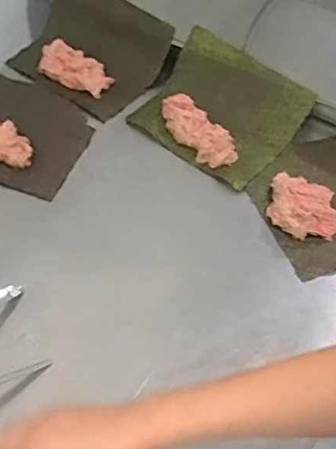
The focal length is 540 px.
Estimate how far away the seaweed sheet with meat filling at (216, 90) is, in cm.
72.9
